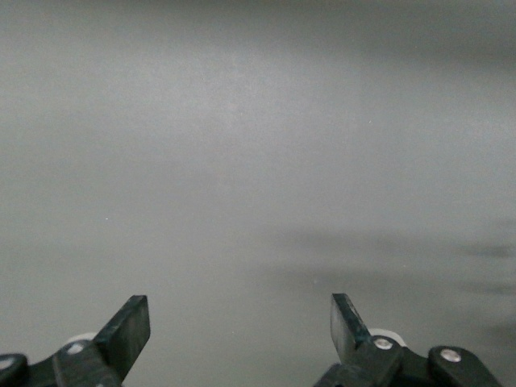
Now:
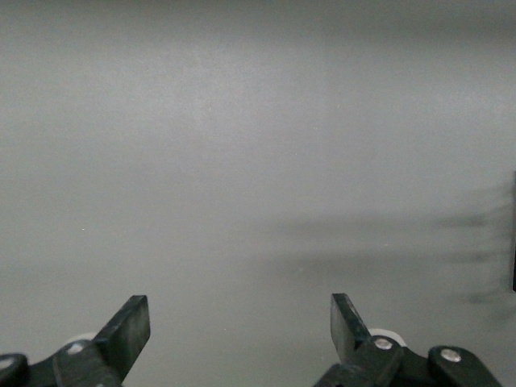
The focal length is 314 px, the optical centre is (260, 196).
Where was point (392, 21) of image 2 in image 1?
[432, 42]
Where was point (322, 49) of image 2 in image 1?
[358, 64]
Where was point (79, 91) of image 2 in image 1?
[117, 85]
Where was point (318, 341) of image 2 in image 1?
[325, 355]
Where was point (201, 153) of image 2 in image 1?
[228, 156]
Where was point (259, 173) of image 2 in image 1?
[283, 181]
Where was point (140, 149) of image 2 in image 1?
[170, 146]
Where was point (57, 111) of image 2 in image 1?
[95, 103]
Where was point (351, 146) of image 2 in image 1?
[378, 163]
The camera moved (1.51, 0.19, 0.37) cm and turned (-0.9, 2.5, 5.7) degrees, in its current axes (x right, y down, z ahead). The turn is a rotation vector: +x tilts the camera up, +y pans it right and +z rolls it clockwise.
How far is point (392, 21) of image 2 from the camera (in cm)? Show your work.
Match in image 1: (432, 42)
Lens distortion: small
Corrected for the turn = (432, 42) rotated by (0.9, -2.5, -5.7) degrees = (400, 24)
Disparity in x = 400 - 392 = 8 px, too small to triangulate
Depth by eye ≈ 49.4 cm
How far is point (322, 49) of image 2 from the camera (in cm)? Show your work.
Match in image 1: (358, 64)
Lens distortion: small
Corrected for the turn = (358, 64) rotated by (0.9, -2.5, -5.7) degrees = (330, 51)
Disparity in x = 330 - 322 = 8 px, too small to triangulate
Depth by eye ≈ 50.3 cm
